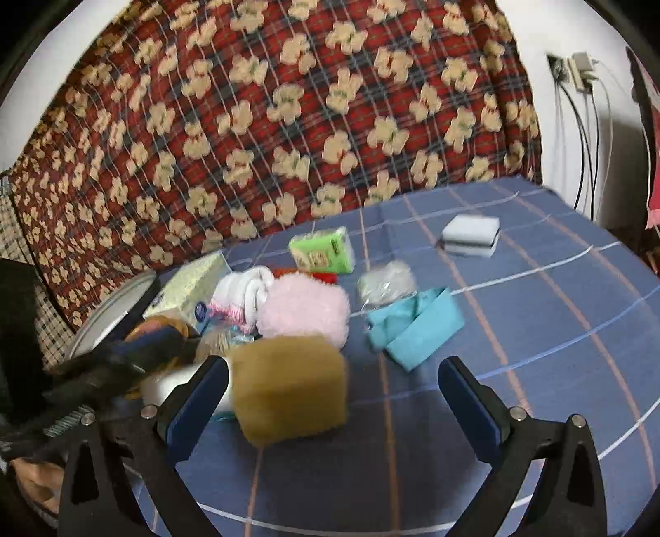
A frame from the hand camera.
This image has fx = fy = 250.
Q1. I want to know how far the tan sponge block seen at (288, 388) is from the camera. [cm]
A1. about 12.1 cm

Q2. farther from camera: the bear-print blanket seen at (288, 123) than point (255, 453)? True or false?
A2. true

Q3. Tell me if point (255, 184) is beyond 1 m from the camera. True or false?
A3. false

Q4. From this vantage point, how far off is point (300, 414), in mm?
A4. about 126 mm

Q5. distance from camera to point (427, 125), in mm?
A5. about 371 mm

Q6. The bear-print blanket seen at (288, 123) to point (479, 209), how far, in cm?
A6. about 35.1 cm

